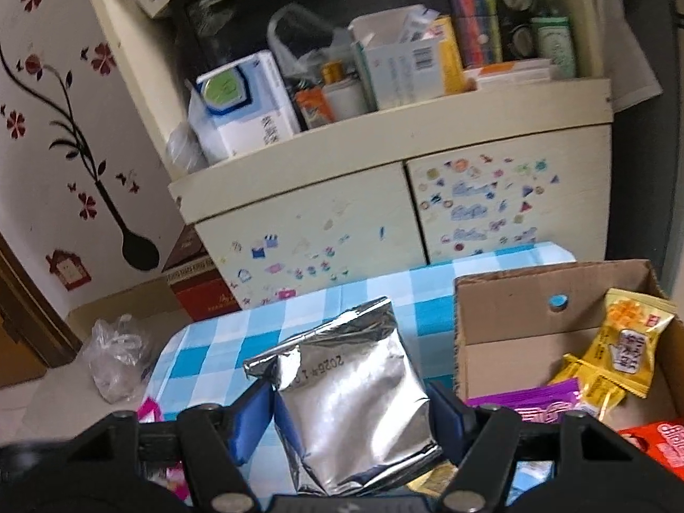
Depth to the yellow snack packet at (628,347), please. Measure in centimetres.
Depth: 25.1 centimetres.

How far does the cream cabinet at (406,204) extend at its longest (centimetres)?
It comes to about 25.6 centimetres.

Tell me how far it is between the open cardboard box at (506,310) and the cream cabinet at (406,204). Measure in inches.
~6.8 inches

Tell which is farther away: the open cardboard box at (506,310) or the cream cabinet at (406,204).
The cream cabinet is the farther one.

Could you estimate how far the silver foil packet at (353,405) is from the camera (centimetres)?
Looks like 12.3 centimetres.

